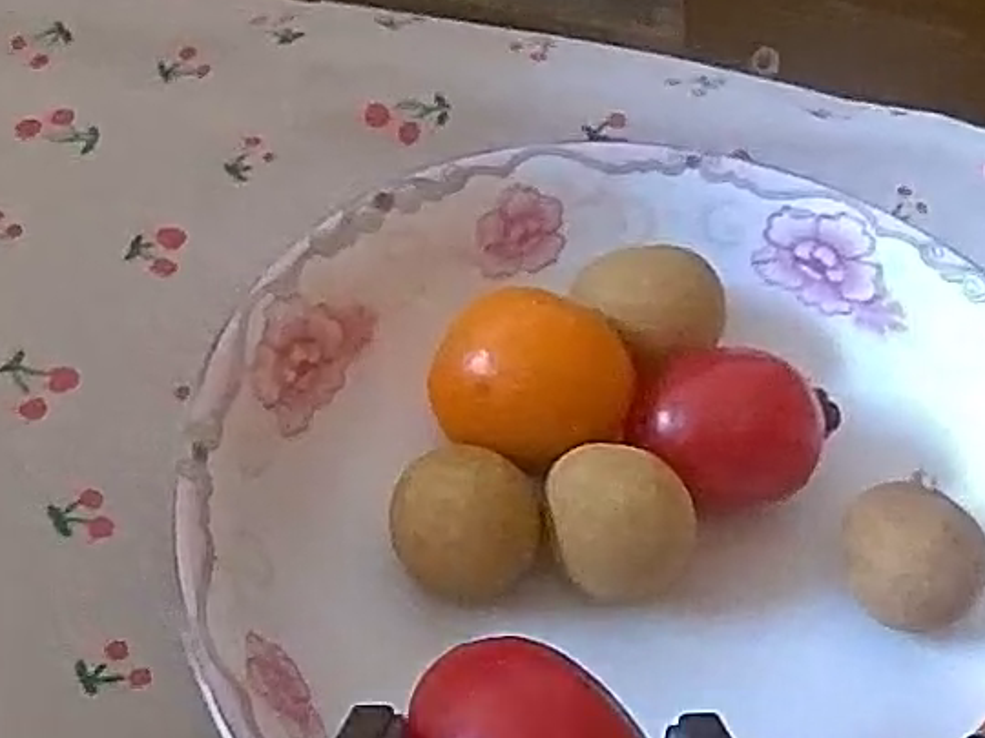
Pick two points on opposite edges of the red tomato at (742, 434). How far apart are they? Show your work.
Physical size ≈ 3.3 cm
Endpoints: (671, 361), (798, 492)
Size in pixels = √((798 − 671)² + (492 − 361)²) = 182 px
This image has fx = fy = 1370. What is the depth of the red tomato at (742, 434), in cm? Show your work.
Distance = focal length × physical size ÷ size in pixels = 1370 × 3.3 ÷ 182 = 24.8 cm
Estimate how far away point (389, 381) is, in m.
0.242
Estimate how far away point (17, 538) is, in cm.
22.5
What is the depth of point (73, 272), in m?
0.265
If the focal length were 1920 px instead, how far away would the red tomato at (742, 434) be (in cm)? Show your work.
Distance = focal length × physical size ÷ size in pixels = 1920 × 3.3 ÷ 182 = 34.8 cm
